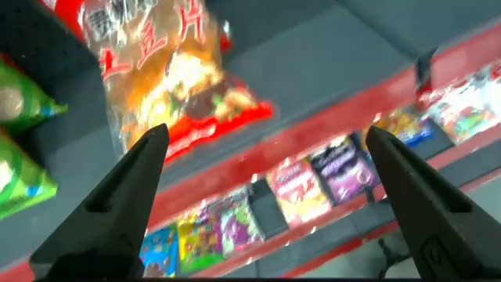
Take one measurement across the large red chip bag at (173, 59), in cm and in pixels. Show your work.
Physical size ≈ 13.9 cm
Endpoints: (106, 89), (218, 40)
Apparent size = sqrt((218 - 106)^2 + (89 - 40)^2) = 122 px
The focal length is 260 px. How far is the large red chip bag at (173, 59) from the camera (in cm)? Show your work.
Depth = focal length * physical size / apparent size = 260 * 13.9 / 122 = 29.6 cm
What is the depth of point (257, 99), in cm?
30.3
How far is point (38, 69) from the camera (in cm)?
41.7
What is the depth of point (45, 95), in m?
0.40
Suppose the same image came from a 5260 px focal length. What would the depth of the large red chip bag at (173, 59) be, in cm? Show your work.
Depth = focal length * physical size / apparent size = 5260 * 13.9 / 122 = 599.3 cm
